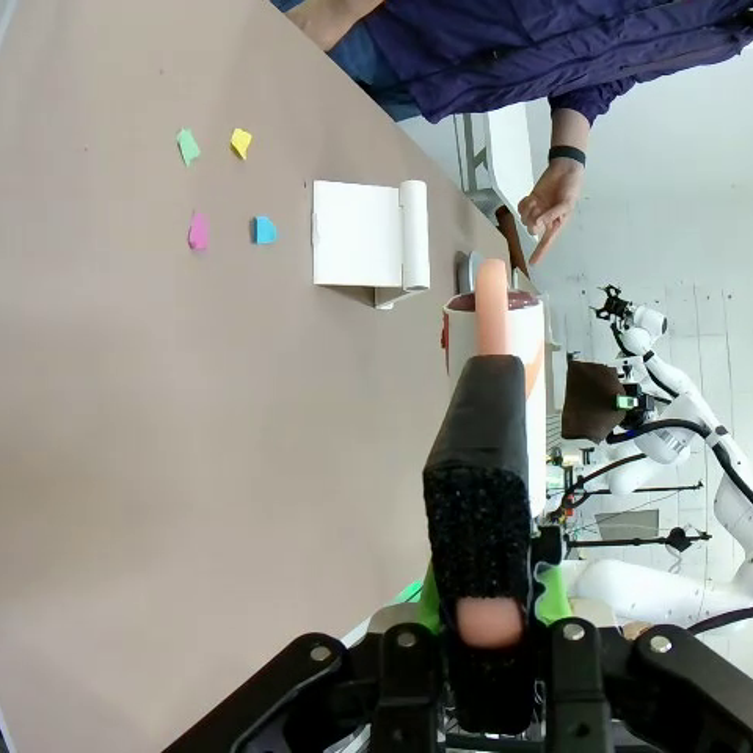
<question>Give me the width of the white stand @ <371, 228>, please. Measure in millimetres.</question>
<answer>roughly 109 millimetres</answer>
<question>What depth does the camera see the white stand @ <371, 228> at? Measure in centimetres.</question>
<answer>roughly 52.6 centimetres</answer>
